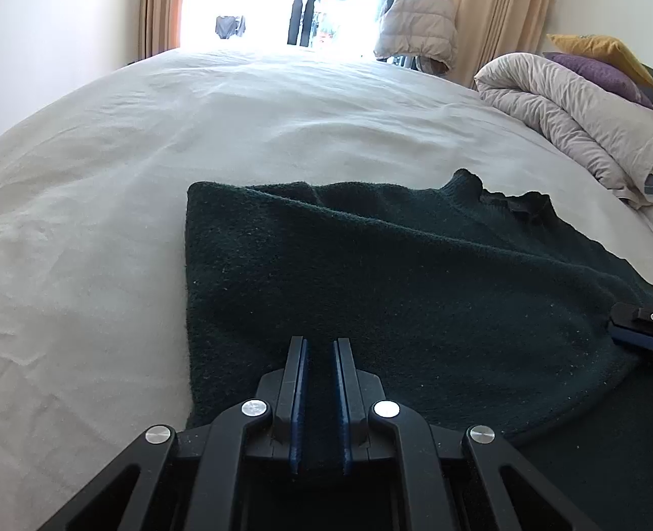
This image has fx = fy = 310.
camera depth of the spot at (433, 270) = 17.2 cm.
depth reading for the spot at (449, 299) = 16.3 cm.
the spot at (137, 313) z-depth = 12.0 cm.
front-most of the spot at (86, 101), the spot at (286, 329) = The spot at (286, 329).
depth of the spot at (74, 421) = 7.8 cm.
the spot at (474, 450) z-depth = 6.0 cm.
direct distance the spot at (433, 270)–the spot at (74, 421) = 19.0 cm.
